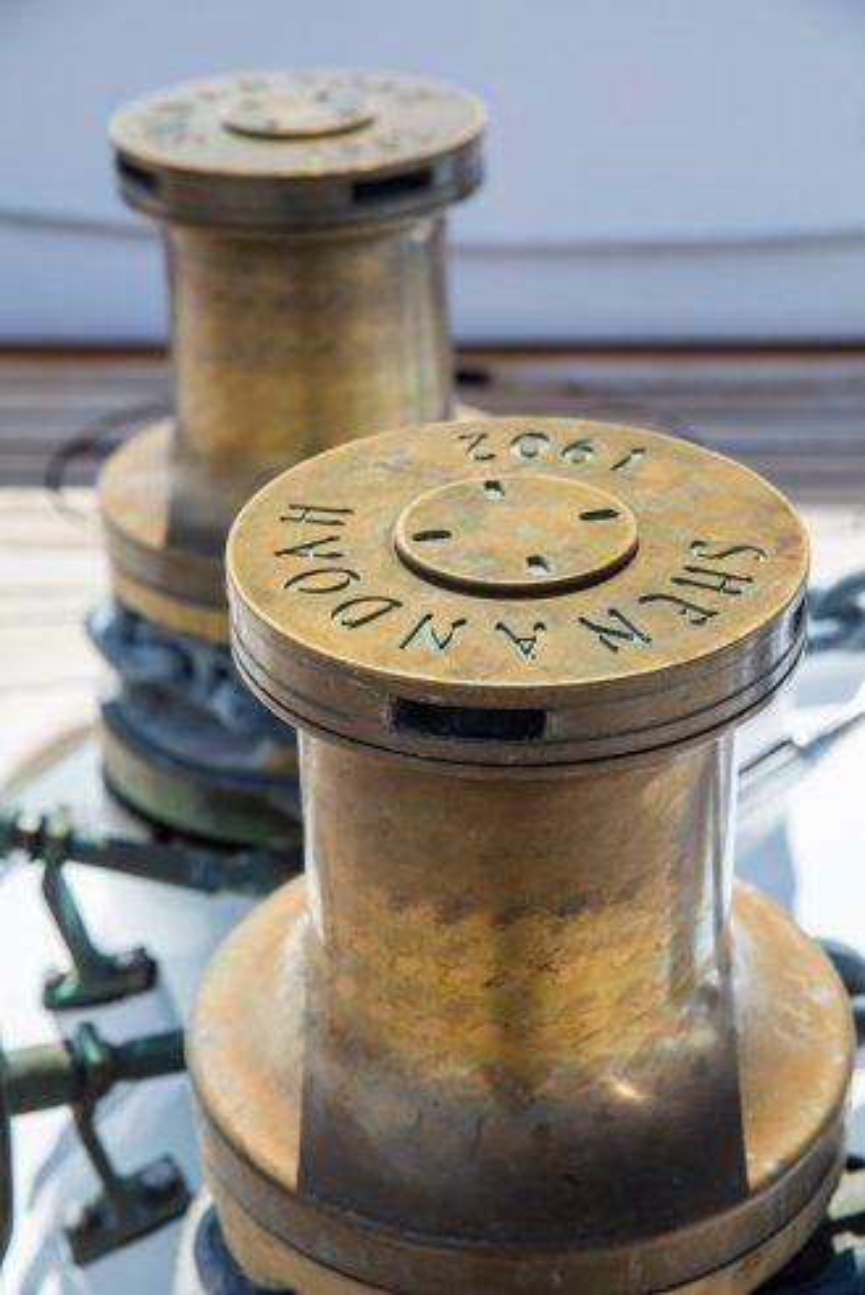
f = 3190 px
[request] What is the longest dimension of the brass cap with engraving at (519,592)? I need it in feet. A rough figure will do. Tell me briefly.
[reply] That's around 1ft.
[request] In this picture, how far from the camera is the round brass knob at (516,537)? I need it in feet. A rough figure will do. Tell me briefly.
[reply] I'd say 5ft.
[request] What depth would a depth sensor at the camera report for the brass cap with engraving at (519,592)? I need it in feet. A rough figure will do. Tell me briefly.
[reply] It's about 5ft away.
